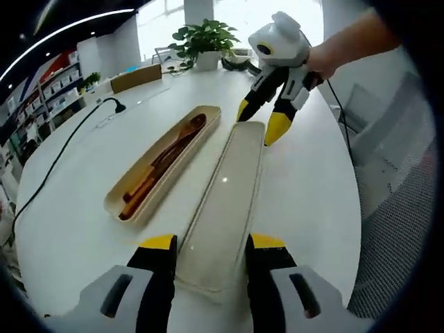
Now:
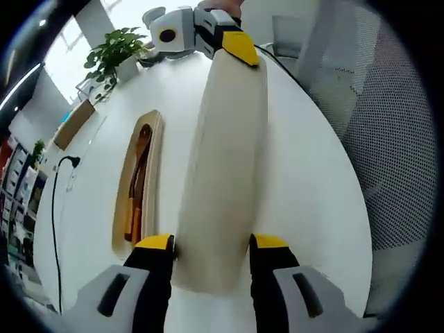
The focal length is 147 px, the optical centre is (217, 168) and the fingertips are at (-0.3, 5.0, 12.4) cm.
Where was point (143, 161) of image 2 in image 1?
[182, 143]
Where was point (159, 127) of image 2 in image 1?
[213, 123]
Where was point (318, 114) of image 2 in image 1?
[352, 184]
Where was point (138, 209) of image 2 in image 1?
[153, 180]
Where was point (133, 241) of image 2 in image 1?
[130, 203]
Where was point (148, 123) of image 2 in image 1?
[206, 114]
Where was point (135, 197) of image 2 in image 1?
[157, 168]
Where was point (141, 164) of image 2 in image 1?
[179, 144]
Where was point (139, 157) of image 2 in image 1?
[180, 138]
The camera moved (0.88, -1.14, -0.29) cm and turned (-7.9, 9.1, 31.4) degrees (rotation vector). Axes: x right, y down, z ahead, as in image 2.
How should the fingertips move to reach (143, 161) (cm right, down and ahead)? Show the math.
In image 1: (182, 143)
Lens distortion: too large to triangulate
Depth by eye: about 19.0 cm
Right of the camera: about -10.5 cm
Down from the camera: about -1.0 cm
From the fingertips = (right, down, depth) - fingertips = (-10.5, -1.0, 19.0) - (-0.3, 5.0, 12.4) = (-10.2, -6.0, 6.6) cm
Would the fingertips close on that exact spot? no
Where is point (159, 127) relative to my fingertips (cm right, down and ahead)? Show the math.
In image 1: (213, 123)
Lens distortion: too large to triangulate
Depth by eye: about 22.1 cm
Right of the camera: about -9.5 cm
Down from the camera: about -6.7 cm
From the fingertips = (right, down, depth) - fingertips = (-9.5, -6.7, 22.1) - (-0.3, 5.0, 12.4) = (-9.2, -11.7, 9.7) cm
Would the fingertips close on that exact spot? no
